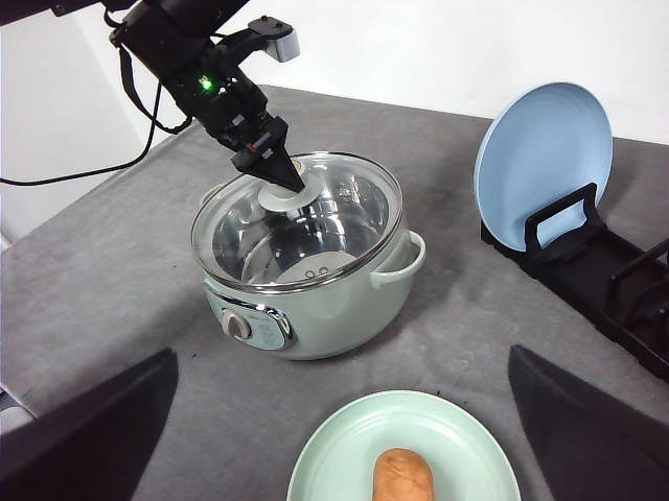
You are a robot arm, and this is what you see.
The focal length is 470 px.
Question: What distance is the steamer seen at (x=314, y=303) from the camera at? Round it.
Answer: Maybe 18 inches.

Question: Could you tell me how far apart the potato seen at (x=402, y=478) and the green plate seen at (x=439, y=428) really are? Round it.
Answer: Approximately 3 inches.

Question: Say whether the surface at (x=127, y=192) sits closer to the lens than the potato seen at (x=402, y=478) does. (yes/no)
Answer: no

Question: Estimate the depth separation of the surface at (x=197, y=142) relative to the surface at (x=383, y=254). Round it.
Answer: By about 20 inches.

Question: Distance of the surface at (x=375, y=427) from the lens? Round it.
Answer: It's about 19 inches away.

